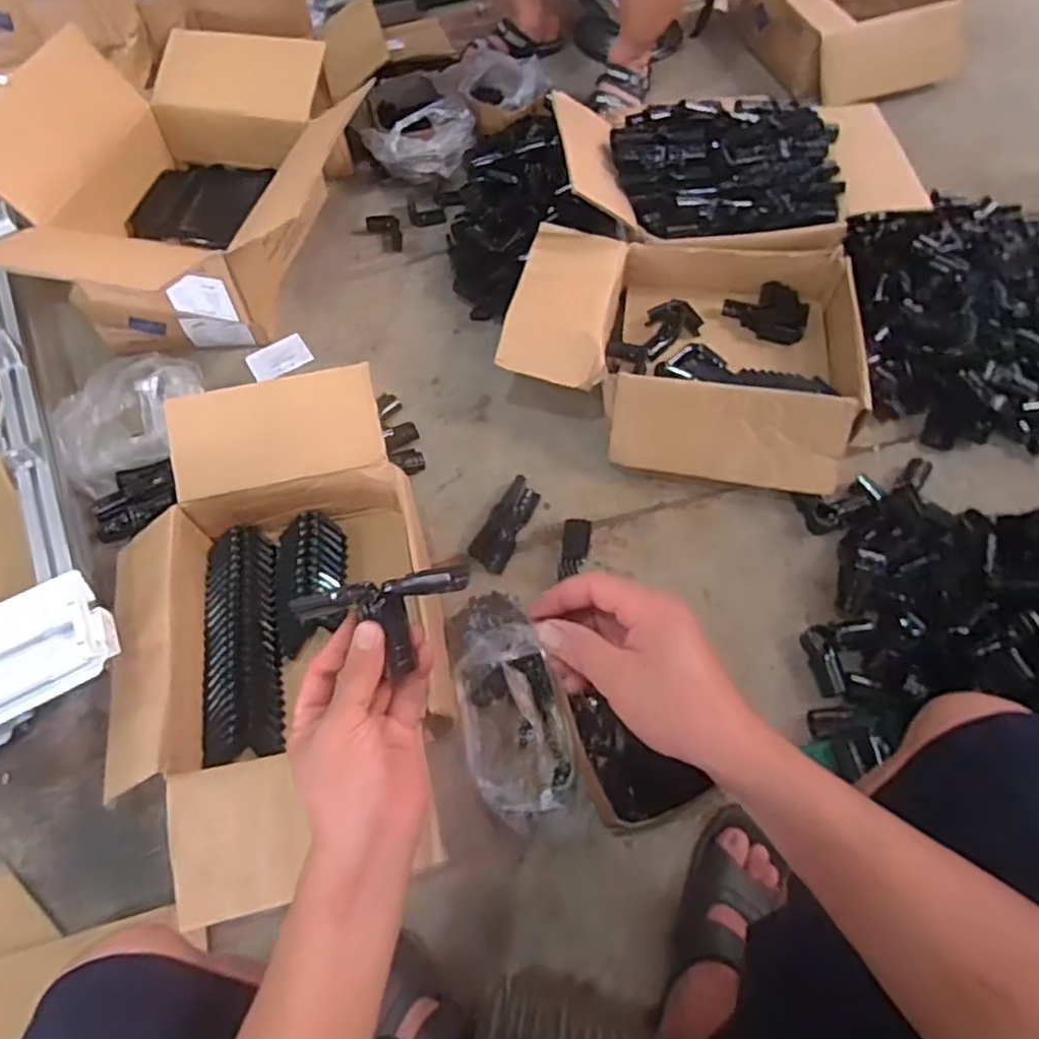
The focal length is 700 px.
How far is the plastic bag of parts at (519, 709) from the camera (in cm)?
84.4
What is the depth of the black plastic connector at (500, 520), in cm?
94.3
